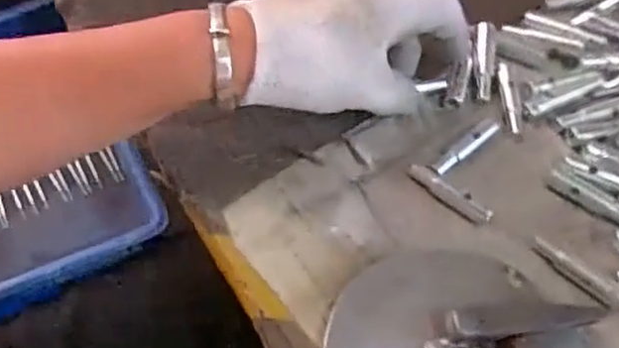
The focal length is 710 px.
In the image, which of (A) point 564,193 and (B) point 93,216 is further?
(B) point 93,216

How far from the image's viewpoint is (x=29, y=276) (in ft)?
1.808

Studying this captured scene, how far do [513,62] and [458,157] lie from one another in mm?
80

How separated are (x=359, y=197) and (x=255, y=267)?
7.6 cm

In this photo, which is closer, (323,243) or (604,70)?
(323,243)

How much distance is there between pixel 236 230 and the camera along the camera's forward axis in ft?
1.295

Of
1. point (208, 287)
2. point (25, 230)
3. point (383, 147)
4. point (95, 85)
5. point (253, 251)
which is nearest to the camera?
point (95, 85)

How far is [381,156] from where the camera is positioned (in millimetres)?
429

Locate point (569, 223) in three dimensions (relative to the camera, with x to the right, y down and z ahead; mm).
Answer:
(144, 28, 408)

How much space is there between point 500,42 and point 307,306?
217 millimetres

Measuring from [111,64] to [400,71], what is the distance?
168 millimetres

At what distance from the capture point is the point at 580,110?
446 millimetres

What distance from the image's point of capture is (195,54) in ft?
1.179

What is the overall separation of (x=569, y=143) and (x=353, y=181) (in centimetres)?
12.9

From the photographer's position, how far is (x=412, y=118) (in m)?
0.437

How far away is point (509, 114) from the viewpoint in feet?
1.461

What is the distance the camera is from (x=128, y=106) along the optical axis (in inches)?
14.25

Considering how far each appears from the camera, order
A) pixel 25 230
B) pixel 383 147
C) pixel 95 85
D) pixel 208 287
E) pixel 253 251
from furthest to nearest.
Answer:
pixel 25 230, pixel 208 287, pixel 383 147, pixel 253 251, pixel 95 85

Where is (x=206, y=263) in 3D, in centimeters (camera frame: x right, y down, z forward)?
(-8.4, 7.3, 56.8)

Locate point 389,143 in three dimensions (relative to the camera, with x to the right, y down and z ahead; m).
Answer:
(0.047, -0.018, 0.432)

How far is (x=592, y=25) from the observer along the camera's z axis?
0.473m

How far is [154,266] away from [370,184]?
232 millimetres

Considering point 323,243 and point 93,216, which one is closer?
point 323,243
